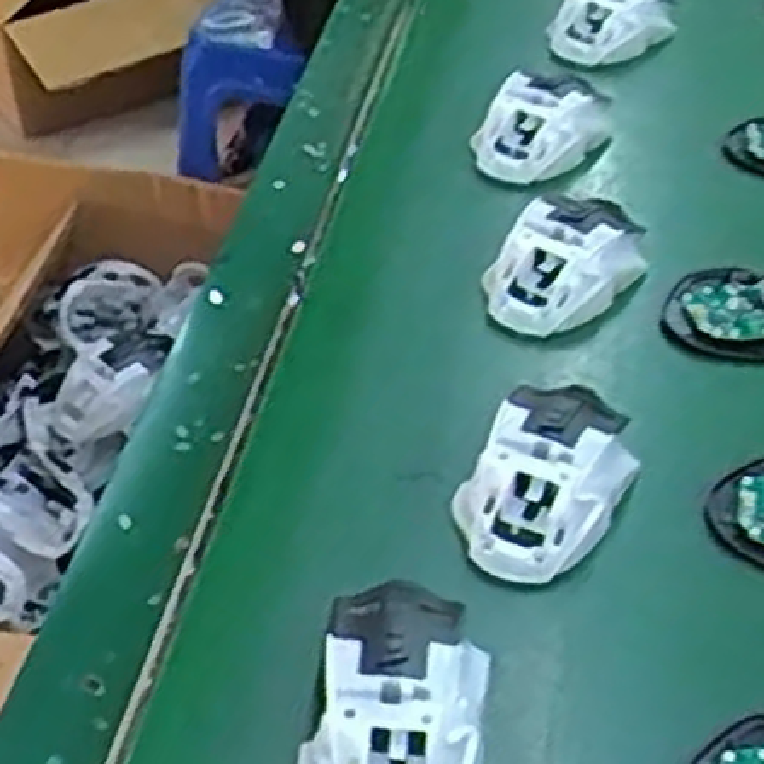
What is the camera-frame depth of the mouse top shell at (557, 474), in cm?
58.6
